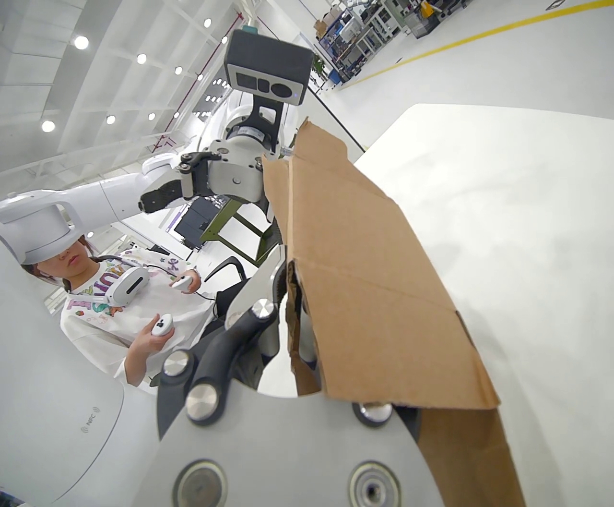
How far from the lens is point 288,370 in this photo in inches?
14.19

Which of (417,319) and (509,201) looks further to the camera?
(509,201)

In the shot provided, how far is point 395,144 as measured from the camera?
486mm

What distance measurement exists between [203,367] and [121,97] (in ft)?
21.69

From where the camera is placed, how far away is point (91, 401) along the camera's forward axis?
0.33m

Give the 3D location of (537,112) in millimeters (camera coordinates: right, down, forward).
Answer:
(290, -158, 255)

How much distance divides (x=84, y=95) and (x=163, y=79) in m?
1.87

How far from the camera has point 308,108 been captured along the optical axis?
1.33m

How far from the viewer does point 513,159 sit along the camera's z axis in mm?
256

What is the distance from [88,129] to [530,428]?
21.866 ft

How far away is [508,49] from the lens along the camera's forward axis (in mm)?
1193

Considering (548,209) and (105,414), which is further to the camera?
(105,414)

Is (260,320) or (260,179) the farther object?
(260,179)

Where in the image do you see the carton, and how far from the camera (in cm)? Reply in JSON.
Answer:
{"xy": [364, 270], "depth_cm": 8.8}

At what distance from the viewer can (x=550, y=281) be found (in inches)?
6.75

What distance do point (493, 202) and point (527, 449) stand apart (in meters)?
0.23

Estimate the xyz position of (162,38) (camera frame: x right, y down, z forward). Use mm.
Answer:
(-2830, -4072, 4278)

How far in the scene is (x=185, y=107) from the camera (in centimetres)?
579.2
